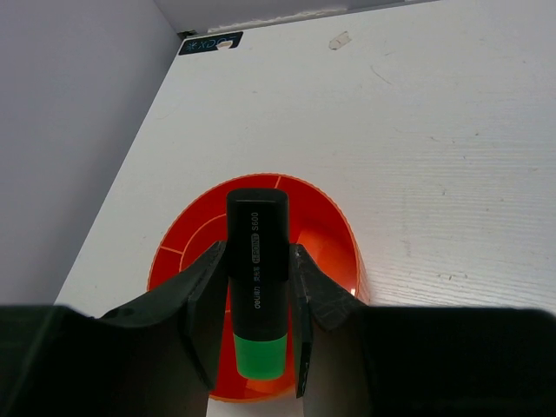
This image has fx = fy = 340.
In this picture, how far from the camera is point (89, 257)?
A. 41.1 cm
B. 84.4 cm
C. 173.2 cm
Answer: A
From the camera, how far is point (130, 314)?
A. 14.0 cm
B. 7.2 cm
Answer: B
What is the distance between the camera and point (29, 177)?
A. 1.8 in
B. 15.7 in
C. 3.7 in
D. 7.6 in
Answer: B
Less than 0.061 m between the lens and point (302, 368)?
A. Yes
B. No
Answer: B
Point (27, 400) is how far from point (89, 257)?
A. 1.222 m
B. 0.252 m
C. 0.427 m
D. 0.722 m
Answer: C
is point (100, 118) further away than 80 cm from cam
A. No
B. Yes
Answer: A
